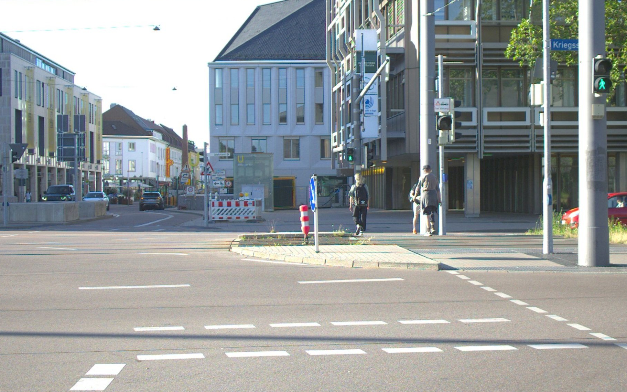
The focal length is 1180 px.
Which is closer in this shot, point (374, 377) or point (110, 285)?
point (374, 377)

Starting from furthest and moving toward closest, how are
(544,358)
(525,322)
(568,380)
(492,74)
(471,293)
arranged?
1. (492,74)
2. (471,293)
3. (525,322)
4. (544,358)
5. (568,380)

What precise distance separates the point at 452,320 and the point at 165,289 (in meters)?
4.45

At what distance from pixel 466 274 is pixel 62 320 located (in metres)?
6.98

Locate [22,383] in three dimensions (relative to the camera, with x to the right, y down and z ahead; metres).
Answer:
(-2.13, 1.36, 8.63)

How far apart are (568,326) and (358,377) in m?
3.78

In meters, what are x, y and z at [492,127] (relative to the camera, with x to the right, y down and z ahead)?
(8.32, -3.16, 54.78)

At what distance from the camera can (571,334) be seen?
11.5m

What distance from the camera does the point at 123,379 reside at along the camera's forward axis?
880 cm

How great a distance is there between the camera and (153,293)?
14939 millimetres

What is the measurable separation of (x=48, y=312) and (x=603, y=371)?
623 centimetres

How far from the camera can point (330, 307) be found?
13.6 m

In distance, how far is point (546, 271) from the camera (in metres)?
17.5

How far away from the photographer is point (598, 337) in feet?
36.8

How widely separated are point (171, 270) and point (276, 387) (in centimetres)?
956

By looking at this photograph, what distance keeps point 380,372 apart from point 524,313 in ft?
13.7

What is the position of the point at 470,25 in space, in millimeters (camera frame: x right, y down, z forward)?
(7428, -7977, 55719)

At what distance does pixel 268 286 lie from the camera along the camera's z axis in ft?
51.6

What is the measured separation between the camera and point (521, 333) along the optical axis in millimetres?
11585

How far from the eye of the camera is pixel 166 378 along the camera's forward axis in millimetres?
8916

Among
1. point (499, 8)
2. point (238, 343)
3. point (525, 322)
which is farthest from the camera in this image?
point (499, 8)

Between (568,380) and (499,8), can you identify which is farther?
(499,8)

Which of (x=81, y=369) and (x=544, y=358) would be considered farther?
(x=544, y=358)
